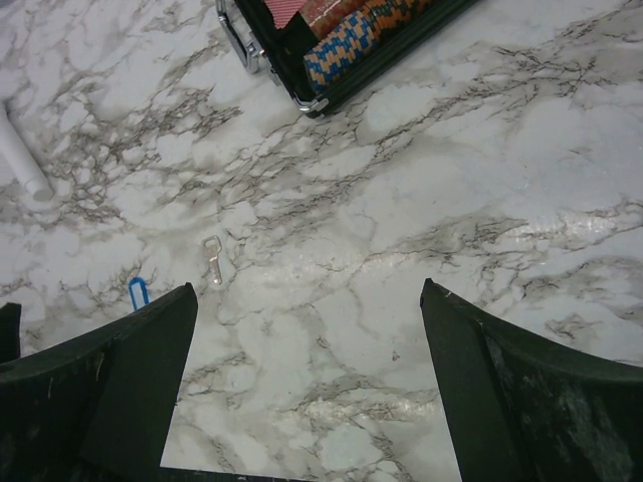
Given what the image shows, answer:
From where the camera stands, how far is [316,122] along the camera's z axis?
398mm

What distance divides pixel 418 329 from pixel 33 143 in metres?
0.615

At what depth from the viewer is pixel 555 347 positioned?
87 millimetres

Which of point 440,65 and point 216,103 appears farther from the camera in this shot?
point 216,103

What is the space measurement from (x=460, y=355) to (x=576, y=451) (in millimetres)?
49

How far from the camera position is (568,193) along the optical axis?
30.3cm

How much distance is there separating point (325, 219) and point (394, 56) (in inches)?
6.32

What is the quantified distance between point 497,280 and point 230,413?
0.941 feet

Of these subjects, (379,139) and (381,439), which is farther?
(379,139)

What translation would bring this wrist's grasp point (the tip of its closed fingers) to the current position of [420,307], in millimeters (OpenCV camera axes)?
(88, 35, 188)

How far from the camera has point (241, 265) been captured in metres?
0.413

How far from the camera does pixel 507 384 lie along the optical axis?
0.268ft

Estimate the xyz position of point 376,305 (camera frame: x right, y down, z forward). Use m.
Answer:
(0.046, 0.056, 0.352)

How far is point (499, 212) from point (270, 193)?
219mm

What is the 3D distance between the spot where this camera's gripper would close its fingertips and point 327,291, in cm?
22.5

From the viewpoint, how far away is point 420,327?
335 millimetres

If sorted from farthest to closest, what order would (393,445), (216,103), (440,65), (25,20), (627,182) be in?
(25,20) → (216,103) → (440,65) → (393,445) → (627,182)

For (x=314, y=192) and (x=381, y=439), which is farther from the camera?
(x=314, y=192)

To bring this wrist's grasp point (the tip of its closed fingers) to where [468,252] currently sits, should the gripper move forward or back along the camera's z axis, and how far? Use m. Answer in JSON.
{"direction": "forward", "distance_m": 0.178}

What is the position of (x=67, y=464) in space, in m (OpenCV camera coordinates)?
(-0.050, 0.043, 0.076)

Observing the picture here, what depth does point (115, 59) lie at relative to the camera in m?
0.532

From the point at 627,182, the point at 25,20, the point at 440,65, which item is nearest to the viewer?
the point at 627,182

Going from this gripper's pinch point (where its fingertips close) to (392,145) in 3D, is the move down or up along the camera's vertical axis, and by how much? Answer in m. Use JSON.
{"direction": "up", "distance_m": 0.110}

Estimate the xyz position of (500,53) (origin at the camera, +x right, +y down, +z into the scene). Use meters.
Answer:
(0.151, -0.163, 0.335)

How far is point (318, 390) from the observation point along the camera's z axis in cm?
36.4

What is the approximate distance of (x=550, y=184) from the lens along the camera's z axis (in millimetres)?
309

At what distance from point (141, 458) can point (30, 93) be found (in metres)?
0.703
